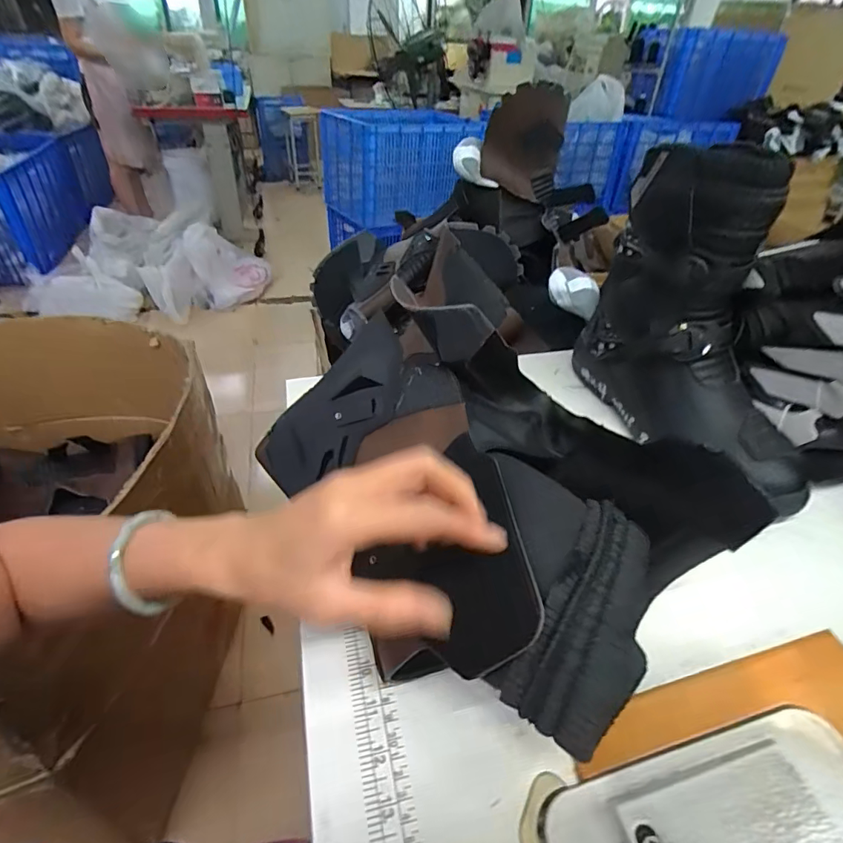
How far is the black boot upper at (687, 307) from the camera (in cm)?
44.8
